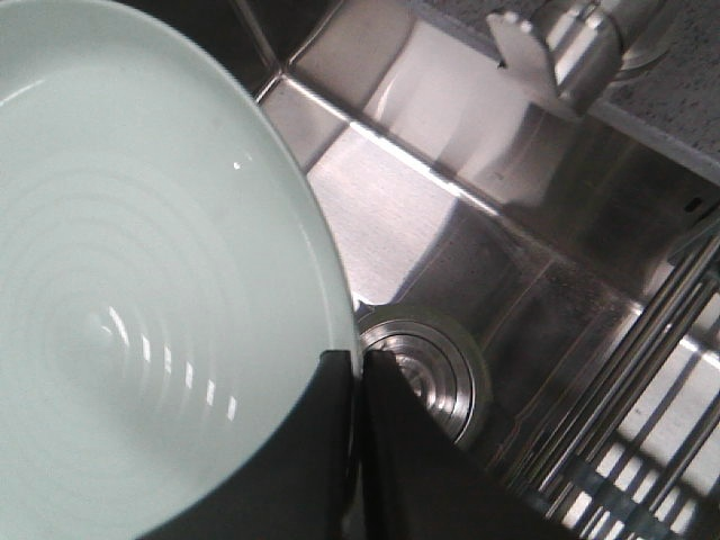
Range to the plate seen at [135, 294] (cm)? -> 15.3 centimeters
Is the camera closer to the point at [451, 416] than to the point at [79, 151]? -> No
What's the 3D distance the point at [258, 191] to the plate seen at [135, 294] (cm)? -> 4.6 centimeters
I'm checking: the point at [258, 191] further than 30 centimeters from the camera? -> No
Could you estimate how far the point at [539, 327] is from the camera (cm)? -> 43.2 centimeters
